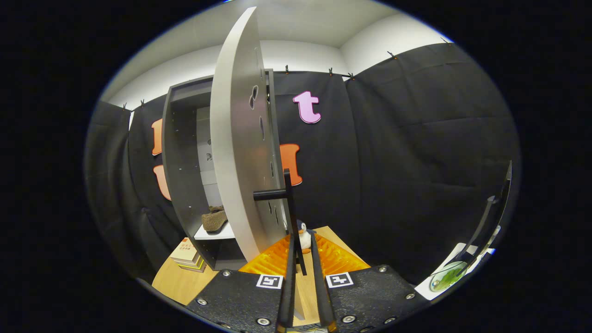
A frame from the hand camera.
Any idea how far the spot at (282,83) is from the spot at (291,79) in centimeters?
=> 4.9 centimetres
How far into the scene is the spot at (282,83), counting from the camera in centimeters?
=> 50.6 centimetres
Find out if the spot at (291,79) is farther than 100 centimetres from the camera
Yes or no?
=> No
